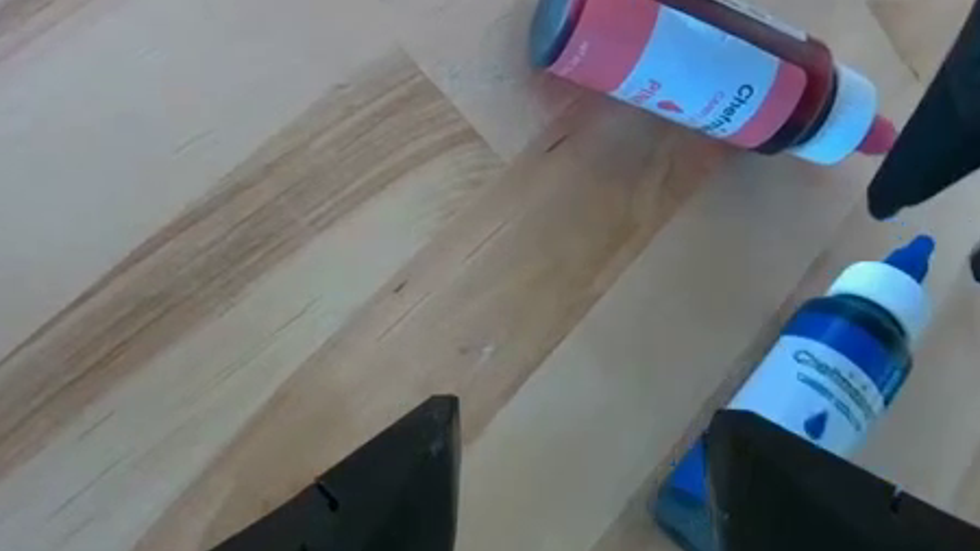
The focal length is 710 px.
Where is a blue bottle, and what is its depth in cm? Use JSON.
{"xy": [828, 375], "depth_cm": 17.8}
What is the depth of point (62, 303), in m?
0.15
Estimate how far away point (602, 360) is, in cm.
19.3
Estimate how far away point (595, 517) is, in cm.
18.8
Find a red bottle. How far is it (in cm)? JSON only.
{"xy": [697, 75], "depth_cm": 17.7}
